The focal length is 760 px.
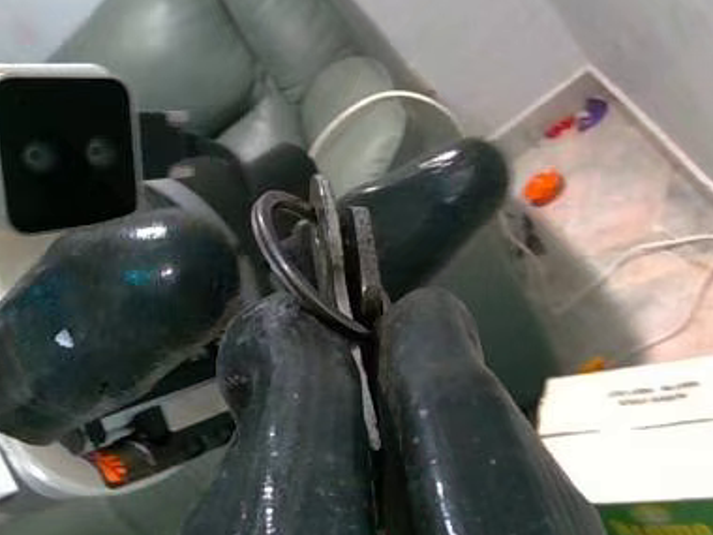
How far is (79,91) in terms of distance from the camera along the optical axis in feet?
0.67

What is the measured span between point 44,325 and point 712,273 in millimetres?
1077

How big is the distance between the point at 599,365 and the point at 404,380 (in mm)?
1061

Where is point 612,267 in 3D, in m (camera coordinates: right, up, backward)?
(0.391, -0.001, -1.175)

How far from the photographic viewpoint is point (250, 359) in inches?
3.61

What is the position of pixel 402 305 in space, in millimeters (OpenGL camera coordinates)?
(6, -5, -99)

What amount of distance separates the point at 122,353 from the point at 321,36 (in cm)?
109.6

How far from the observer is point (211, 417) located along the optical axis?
0.20 m

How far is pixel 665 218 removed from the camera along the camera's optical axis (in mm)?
1168

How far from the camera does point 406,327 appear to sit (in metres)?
0.09

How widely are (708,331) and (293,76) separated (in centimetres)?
69.2

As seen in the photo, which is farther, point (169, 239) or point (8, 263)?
point (8, 263)

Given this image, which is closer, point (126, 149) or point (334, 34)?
point (126, 149)

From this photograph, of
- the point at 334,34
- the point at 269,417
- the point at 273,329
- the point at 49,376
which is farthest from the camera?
the point at 334,34

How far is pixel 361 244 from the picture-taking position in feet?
0.38

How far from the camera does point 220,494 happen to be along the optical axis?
0.207 ft

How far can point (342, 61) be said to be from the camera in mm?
1152

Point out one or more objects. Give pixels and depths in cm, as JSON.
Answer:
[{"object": "keys", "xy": [314, 258], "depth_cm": 11.7}, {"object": "box", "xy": [680, 460], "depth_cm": 80.6}]
